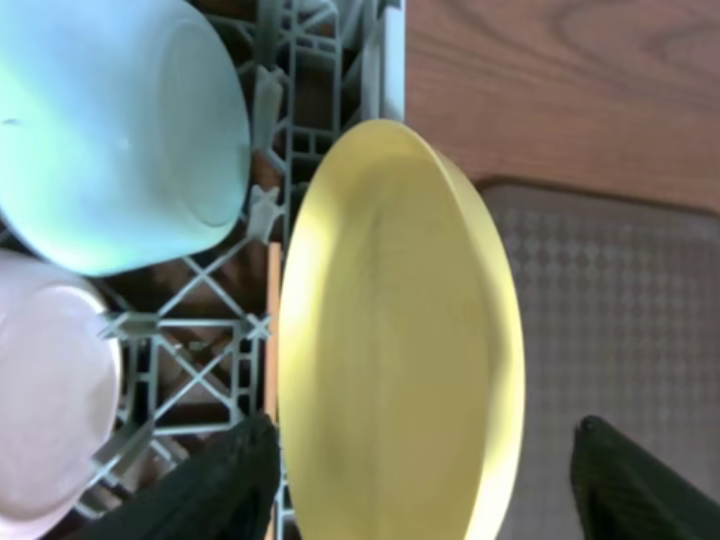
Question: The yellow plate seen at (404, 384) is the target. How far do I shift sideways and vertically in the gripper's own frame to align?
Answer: You'd move 0.6 cm left and 5.4 cm down.

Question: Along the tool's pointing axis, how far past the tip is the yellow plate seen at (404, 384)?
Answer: About 8.4 cm along the axis.

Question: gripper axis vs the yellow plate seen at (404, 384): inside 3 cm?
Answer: nope

